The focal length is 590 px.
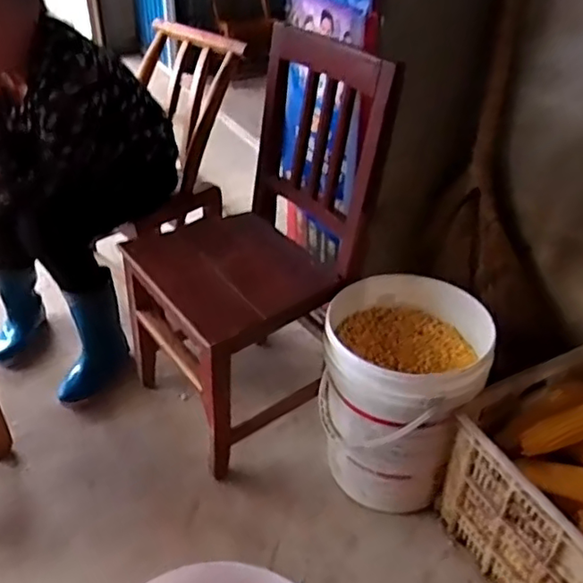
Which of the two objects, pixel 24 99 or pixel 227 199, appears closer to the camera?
pixel 24 99

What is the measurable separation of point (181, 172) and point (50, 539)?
916 mm

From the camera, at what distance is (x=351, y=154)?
127.9 cm

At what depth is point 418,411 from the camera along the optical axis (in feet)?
3.24

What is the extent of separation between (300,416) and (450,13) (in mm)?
924

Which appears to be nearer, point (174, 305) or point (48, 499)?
point (174, 305)

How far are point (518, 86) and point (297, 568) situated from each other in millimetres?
1049

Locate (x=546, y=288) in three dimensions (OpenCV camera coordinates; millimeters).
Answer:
(581, -7, 1353)

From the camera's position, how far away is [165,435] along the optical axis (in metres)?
1.29

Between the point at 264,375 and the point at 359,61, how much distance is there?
2.699 feet

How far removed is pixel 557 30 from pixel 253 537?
3.595 feet

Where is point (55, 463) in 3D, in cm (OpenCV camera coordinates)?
(-48.6, 35.5, 122.4)

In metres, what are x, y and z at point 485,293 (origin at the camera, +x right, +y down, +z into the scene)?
(0.460, 0.005, 1.404)

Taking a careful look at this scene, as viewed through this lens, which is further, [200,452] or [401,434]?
[200,452]

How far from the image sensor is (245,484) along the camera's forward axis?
1.21m

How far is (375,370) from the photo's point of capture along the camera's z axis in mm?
977

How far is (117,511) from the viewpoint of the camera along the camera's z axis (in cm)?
113.2

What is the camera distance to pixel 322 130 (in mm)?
1143

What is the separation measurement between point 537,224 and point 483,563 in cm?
71.9

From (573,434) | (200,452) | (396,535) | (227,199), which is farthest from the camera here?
(227,199)

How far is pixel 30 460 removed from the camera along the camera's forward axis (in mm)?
1231

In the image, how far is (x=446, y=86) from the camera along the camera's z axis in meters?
1.32

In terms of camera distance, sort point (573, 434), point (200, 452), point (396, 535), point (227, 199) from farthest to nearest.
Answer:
point (227, 199), point (200, 452), point (396, 535), point (573, 434)
